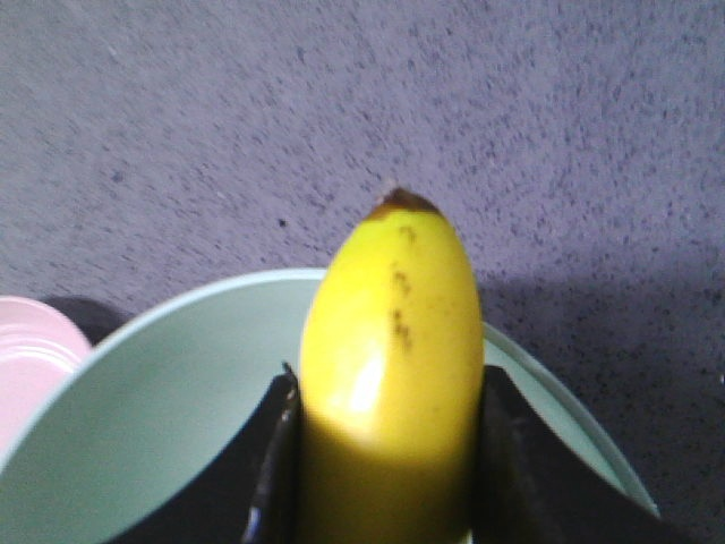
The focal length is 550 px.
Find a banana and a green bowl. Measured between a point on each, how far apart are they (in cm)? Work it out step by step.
Banana: at (391, 350), depth ≈ 8.9 cm
Green bowl: at (172, 384), depth ≈ 19.3 cm
Gap across the image ≈ 7.7 cm
Depth gap = 19.3 - 8.9 = 10.4 cm
Total distance = sqrt(gap across the image^2 + depth gap^2) = sqrt(7.7^2 + 10.4^2) = 12.9 cm
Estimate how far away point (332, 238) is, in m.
0.28
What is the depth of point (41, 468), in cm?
18.1
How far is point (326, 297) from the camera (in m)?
0.10
